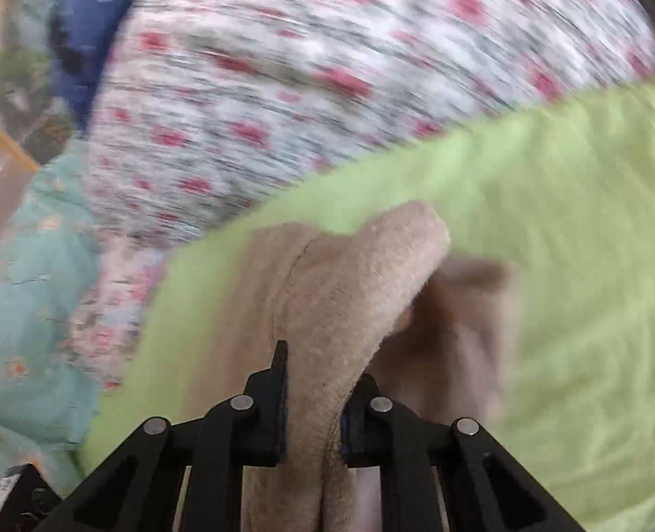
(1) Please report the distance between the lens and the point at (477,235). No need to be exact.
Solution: ~19 centimetres
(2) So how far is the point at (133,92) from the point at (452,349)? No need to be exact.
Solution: ~46 centimetres
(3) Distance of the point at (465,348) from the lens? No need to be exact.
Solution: ~14 centimetres
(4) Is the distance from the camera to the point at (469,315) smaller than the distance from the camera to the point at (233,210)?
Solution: Yes
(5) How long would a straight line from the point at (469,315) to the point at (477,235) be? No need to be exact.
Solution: ~7 centimetres
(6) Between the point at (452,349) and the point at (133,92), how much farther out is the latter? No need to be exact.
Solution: ~13 centimetres
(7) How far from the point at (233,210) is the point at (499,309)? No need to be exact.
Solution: ~43 centimetres
